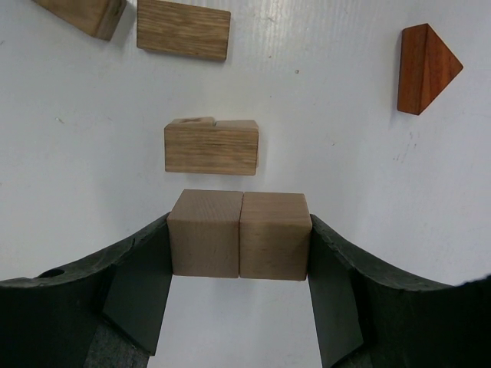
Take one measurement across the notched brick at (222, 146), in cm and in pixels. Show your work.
Actual size: about 6.0 cm
Opposite edges: (164, 143), (258, 148)
Size in the image = sqrt((258 - 164)^2 + (148 - 143)^2) = 94 px
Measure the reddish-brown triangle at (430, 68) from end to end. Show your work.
Actual size: about 4.9 cm
Opposite edges: (428, 106), (433, 30)
Size in the image = sqrt((433 - 428)^2 + (106 - 30)^2) = 76 px
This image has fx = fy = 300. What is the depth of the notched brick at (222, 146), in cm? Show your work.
Depth = focal length * actual size / size in the image = 300 * 6.0 / 94 = 19.1 cm
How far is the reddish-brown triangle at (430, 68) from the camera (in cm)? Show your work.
Depth = focal length * actual size / size in the image = 300 * 4.9 / 76 = 19.3 cm
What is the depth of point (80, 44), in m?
0.20
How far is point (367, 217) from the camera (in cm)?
27.2
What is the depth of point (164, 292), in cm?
12.4
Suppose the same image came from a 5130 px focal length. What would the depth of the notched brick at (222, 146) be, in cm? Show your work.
Depth = focal length * actual size / size in the image = 5130 * 6.0 / 94 = 327.4 cm
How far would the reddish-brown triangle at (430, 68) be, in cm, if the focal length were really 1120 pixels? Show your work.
Depth = focal length * actual size / size in the image = 1120 * 4.9 / 76 = 72.2 cm
